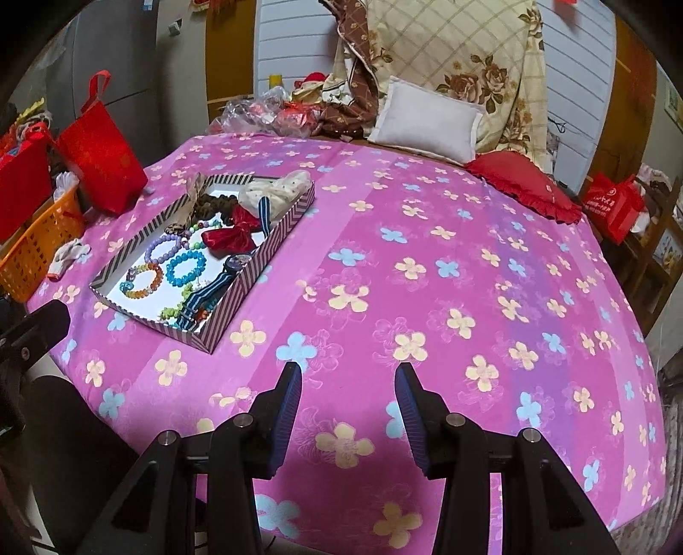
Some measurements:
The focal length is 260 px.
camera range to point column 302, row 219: 39.9 cm
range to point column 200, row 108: 110.3 cm
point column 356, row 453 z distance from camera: 18.8 cm
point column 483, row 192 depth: 57.1 cm
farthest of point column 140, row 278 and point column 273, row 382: Point column 140, row 278
